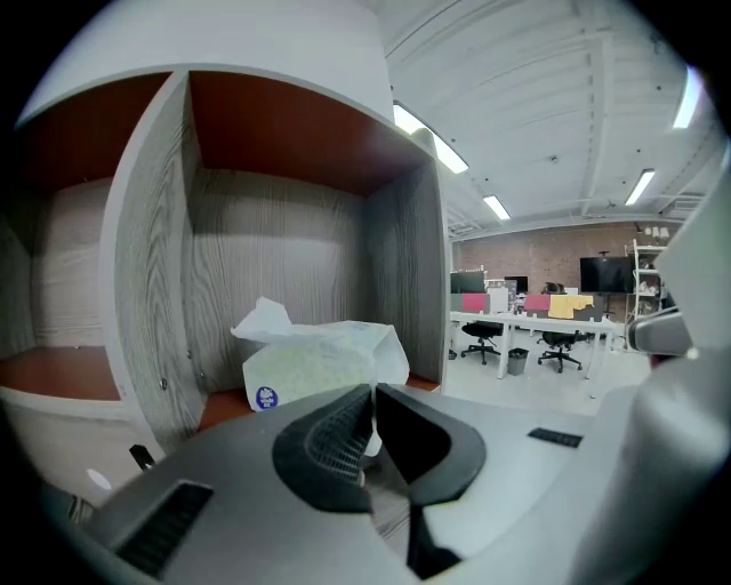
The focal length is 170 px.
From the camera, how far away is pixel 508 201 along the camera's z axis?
8.535 feet

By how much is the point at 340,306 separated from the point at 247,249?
140mm

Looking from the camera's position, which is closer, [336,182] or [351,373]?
[351,373]

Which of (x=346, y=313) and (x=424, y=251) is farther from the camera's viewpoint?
(x=346, y=313)

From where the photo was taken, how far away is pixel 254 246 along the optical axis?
173 mm

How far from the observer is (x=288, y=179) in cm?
18.9

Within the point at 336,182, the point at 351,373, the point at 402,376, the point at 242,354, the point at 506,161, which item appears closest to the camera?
the point at 351,373

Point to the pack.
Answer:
(321, 360)

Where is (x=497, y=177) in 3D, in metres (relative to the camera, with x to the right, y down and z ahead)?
(2.029, -1.839, 2.008)

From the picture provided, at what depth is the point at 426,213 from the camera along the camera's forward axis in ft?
0.594

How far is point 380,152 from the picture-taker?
15.5cm

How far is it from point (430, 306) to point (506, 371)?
242.2cm

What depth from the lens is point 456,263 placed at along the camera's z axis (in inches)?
177.59

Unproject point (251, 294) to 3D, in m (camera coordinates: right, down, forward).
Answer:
(-0.131, -0.001, 0.174)

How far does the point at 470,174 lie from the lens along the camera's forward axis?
82.34 inches

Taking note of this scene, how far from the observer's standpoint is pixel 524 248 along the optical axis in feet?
10.476

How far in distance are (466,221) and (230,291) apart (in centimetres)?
455.9

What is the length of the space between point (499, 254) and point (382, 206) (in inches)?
190.29
